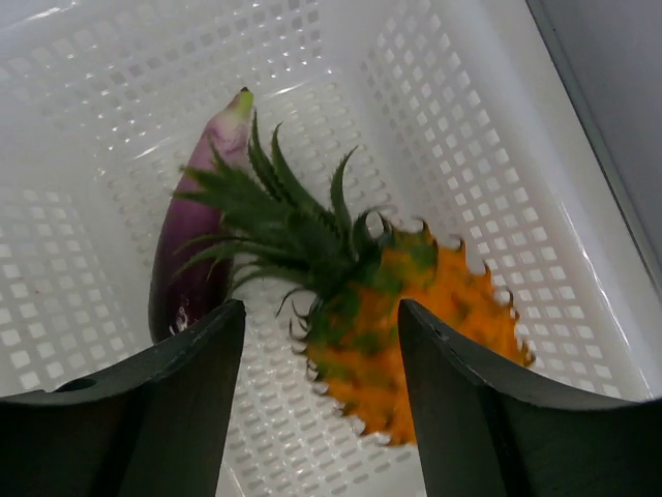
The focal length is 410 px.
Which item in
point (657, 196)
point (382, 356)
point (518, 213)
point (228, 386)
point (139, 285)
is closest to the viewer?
point (228, 386)

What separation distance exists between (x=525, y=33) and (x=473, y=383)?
30.9 centimetres

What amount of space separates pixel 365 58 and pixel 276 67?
5.8cm

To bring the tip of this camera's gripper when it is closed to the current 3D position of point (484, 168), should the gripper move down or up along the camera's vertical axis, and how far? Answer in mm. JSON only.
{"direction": "up", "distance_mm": 65}

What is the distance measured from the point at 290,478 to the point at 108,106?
10.03 inches

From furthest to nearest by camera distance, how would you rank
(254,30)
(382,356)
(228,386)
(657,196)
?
1. (657,196)
2. (254,30)
3. (382,356)
4. (228,386)

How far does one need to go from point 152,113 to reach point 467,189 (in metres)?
0.197

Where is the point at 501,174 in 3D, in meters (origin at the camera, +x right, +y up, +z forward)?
(0.087, 0.039, 0.206)

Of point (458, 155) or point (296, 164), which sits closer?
point (458, 155)

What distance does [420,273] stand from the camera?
0.565 feet

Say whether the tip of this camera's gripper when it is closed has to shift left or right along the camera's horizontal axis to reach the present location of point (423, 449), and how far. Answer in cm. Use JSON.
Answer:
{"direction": "right", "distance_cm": 3.0}

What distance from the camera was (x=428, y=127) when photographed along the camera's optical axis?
242 mm

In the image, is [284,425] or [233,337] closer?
[233,337]

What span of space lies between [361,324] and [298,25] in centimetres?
18.0

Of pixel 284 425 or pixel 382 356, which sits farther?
pixel 284 425

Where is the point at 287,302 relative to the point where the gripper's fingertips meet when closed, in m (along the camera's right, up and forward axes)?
(-0.026, -0.014, 0.121)

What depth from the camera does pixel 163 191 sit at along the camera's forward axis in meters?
0.267

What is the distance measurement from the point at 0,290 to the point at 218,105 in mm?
161

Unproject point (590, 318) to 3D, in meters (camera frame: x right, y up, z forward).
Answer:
(0.124, -0.032, 0.191)

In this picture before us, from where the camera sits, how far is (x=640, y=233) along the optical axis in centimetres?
29.6

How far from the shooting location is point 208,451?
0.347ft

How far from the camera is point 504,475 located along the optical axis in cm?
6.3

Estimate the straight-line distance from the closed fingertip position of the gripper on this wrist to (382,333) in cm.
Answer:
3.8

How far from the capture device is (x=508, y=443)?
0.060 metres

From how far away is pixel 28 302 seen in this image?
19.0 centimetres

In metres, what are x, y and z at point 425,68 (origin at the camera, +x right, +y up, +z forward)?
(0.052, 0.101, 0.222)

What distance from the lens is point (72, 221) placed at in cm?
23.5
